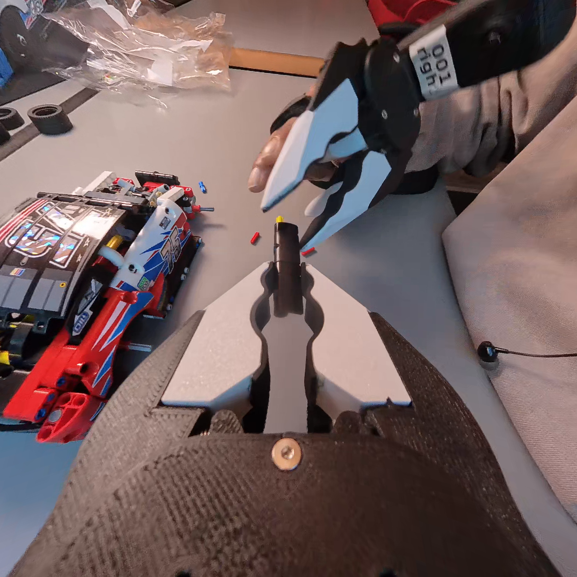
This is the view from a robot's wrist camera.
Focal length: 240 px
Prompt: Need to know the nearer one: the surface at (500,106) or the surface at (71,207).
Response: surface at (71,207)

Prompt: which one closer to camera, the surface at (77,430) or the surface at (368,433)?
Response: surface at (368,433)

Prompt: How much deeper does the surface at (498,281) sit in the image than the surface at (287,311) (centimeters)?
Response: 7.8

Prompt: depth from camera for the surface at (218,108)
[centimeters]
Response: 42.8

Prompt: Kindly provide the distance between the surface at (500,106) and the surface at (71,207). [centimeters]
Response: 43.6

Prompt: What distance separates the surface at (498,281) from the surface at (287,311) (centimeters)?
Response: 19.4

